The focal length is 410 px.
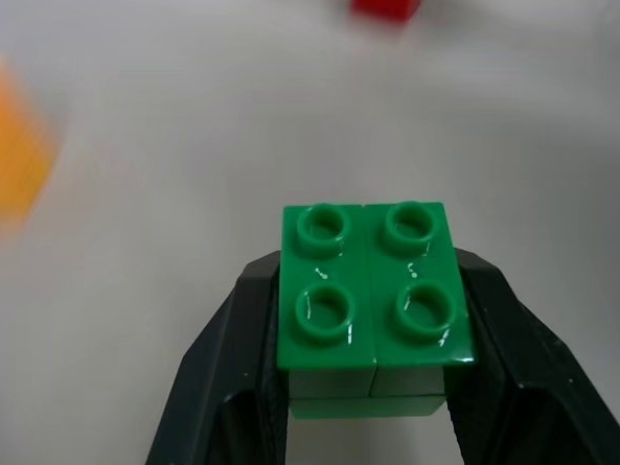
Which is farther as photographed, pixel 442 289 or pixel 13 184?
pixel 13 184

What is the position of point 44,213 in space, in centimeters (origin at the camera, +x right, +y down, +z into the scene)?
(-10.0, -0.7, 15.6)

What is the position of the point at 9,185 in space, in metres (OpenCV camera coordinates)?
(-0.113, -0.018, 0.157)

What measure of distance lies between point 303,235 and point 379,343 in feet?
0.073

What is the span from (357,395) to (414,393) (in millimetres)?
11

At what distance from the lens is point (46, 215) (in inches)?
6.13

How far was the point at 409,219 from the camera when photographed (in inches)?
3.07

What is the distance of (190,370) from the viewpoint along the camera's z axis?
0.060 m

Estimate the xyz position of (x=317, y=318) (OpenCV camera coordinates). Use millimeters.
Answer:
(1, 14, 69)

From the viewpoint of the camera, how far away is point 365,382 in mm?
69

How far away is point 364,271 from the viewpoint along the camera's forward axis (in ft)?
0.239

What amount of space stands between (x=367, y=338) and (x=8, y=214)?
0.502ft

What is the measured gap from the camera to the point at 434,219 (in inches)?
2.92

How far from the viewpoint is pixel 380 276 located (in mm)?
72

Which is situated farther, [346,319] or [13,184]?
[13,184]

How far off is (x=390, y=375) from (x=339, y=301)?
0.048 ft

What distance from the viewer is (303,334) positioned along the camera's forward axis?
0.217ft

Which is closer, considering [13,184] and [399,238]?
[399,238]

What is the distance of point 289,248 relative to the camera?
0.076 metres
